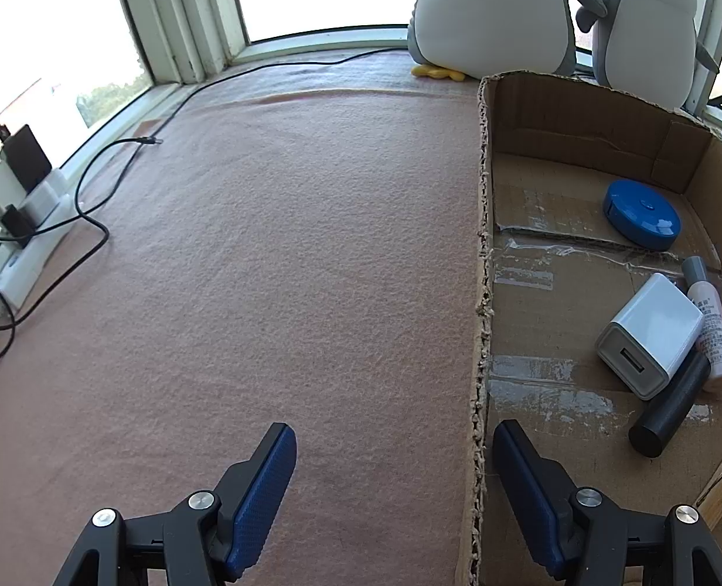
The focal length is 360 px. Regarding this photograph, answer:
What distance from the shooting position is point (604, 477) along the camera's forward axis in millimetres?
94

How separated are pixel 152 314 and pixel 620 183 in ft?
0.905

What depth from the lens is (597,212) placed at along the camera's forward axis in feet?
0.556

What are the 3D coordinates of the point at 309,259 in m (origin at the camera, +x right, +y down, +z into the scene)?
(-0.026, -0.017, 0.180)

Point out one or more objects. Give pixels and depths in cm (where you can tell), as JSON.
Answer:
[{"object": "matte black cylinder", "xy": [668, 410], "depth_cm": 8.8}, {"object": "glossy white charger block", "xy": [651, 333], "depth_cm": 10.1}, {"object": "slim white tube", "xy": [708, 319]}]

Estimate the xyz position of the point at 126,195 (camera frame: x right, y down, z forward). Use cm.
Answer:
(-21.4, -9.5, 26.8)

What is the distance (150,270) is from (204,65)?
1.431 ft

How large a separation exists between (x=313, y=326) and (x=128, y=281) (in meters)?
0.138

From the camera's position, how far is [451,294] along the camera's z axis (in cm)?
15.6

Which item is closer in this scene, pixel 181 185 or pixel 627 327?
pixel 627 327

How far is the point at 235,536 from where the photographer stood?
62 mm

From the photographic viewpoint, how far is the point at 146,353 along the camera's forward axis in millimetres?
161

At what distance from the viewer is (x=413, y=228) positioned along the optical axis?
0.600ft

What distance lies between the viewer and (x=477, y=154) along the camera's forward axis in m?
0.220

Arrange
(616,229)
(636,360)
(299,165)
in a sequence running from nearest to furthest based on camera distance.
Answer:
(636,360), (616,229), (299,165)

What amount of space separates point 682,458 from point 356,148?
26.0 cm

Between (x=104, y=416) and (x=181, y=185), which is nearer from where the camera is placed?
(x=104, y=416)

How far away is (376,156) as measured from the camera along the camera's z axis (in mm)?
229
